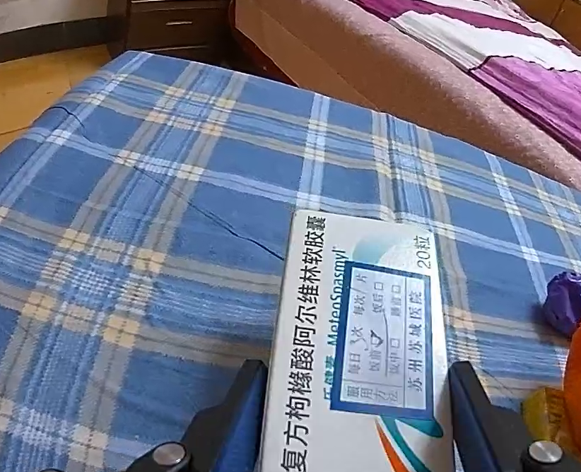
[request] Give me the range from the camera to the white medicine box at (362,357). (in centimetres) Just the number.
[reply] 11.3
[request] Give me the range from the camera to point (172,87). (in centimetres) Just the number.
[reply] 29.7
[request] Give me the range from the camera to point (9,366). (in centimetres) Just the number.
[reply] 13.4
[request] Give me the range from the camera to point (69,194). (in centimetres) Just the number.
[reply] 20.1
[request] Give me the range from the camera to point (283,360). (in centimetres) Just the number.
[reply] 11.1
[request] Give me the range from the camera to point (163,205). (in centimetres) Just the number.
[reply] 21.2
